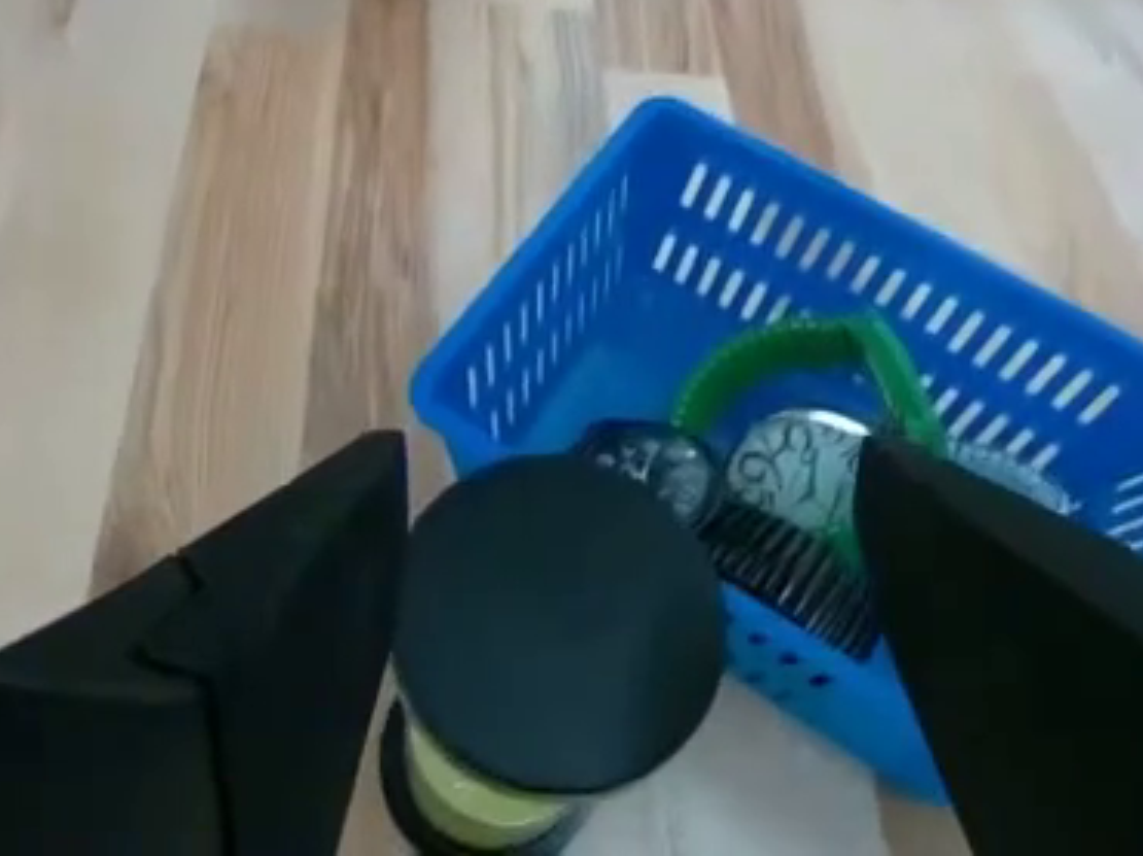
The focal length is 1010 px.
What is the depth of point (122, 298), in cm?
26.5
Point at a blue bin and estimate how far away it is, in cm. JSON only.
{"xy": [699, 239], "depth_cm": 27.3}
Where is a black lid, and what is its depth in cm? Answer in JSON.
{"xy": [588, 548], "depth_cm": 13.4}
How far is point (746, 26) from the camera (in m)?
0.369
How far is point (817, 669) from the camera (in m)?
0.186
